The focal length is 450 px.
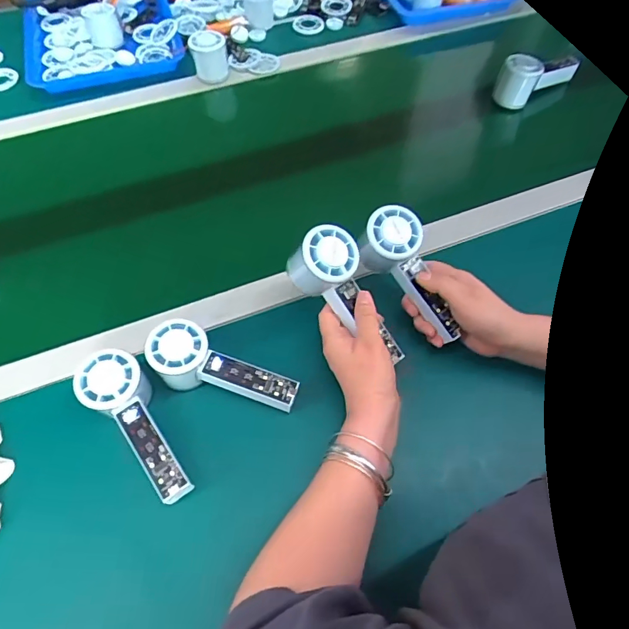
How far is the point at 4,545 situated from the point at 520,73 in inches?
35.20

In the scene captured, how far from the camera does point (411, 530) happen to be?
0.432 meters

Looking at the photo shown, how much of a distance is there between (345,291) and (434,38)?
2.341 ft

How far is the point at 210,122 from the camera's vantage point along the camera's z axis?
0.832 m

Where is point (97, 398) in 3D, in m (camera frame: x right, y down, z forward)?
(-0.198, 0.077, 0.410)

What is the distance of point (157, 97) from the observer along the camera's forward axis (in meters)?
0.754

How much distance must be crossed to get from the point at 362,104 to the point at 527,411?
76.3 centimetres

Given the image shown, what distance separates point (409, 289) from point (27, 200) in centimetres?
68.3

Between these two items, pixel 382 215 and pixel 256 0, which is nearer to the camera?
pixel 382 215

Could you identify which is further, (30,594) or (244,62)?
(244,62)

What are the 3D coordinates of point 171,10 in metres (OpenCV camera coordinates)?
(-0.279, -0.591, 0.874)

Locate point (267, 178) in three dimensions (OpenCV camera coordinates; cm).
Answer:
(-7.3, -21.1, 69.9)

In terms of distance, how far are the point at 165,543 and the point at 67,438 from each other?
141 millimetres

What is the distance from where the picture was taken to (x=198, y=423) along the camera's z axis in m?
0.454

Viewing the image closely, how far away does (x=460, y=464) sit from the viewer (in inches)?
18.63

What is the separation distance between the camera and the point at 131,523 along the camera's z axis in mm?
410

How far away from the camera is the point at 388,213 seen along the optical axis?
468mm

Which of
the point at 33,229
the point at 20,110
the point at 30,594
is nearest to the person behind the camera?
the point at 30,594

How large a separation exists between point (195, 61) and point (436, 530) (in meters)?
0.783

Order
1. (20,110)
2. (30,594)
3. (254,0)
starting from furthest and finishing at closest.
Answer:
(254,0) > (20,110) > (30,594)

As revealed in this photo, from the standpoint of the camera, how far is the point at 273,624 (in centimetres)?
27.3

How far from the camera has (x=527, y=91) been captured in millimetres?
730
